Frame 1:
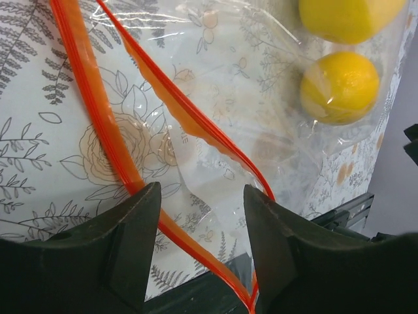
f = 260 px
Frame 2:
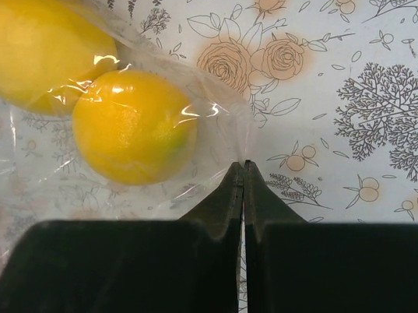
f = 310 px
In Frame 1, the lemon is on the right.
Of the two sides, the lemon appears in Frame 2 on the left.
